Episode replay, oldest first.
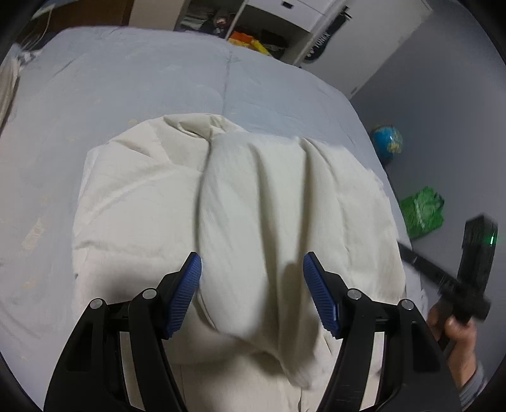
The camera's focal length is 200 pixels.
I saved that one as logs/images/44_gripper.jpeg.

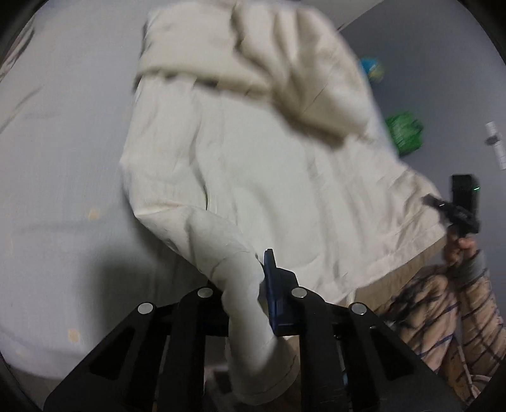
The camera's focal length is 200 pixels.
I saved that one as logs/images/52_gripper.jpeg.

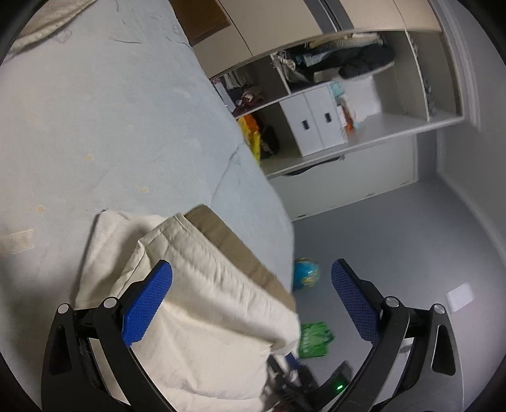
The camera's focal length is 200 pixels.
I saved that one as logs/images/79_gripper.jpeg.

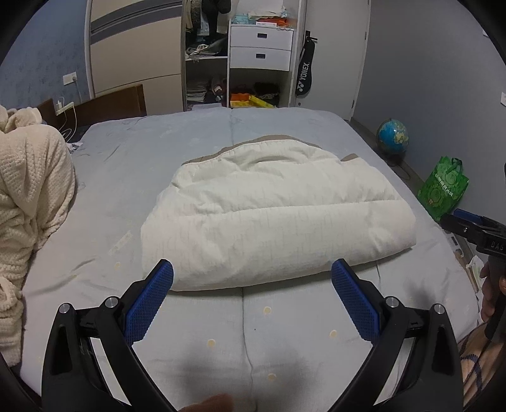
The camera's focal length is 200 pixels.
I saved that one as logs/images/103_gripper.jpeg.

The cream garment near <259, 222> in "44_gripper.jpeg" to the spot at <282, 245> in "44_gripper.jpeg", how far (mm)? 27
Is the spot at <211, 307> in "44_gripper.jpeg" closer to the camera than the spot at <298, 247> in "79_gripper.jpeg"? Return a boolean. True
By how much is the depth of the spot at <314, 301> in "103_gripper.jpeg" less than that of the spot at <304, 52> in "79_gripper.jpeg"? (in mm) 745
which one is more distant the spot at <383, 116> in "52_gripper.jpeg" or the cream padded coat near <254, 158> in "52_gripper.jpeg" spot at <383, 116> in "52_gripper.jpeg"
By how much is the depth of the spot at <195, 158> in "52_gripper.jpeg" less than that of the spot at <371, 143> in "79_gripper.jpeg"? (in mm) 1156
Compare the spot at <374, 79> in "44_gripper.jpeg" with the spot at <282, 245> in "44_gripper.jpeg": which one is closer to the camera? spot at <282, 245> in "44_gripper.jpeg"
